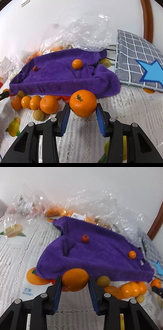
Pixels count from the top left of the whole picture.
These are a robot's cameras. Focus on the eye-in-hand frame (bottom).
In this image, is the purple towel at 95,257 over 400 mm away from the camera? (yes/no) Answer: No.
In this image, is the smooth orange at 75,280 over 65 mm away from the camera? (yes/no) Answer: Yes.
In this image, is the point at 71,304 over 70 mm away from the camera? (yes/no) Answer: Yes.
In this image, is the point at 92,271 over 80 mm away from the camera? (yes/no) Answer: Yes.
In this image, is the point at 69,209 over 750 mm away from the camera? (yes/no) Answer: No.
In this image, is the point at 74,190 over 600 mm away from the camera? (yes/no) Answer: No.
